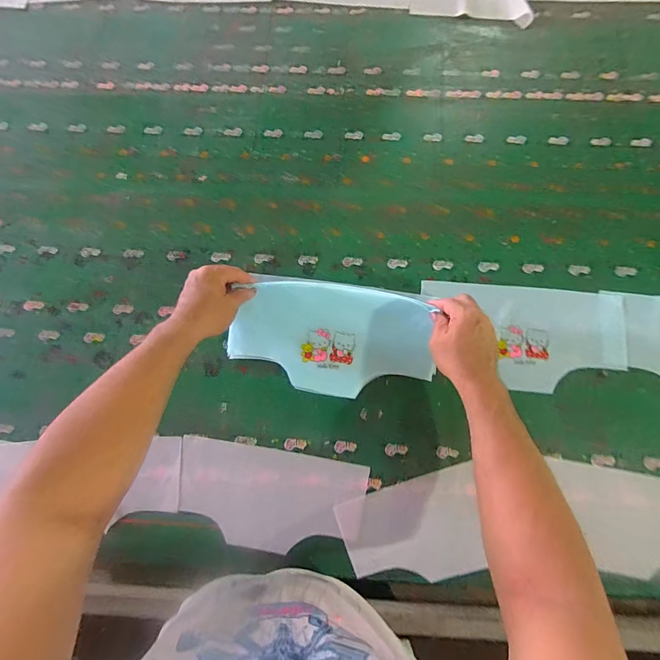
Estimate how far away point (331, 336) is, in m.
0.560
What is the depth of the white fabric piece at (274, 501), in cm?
54.4
